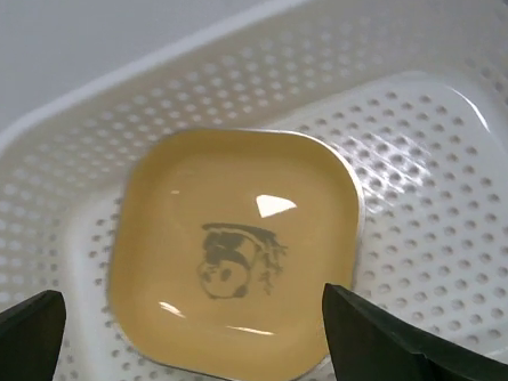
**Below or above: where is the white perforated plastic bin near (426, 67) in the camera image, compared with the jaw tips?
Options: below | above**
above

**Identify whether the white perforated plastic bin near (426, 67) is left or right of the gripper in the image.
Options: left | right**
right

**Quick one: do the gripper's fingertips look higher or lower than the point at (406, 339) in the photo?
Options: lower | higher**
higher

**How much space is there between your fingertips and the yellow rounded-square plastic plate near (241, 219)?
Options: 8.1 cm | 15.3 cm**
15.3 cm

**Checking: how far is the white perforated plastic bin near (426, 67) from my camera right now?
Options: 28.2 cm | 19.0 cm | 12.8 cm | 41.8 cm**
28.2 cm

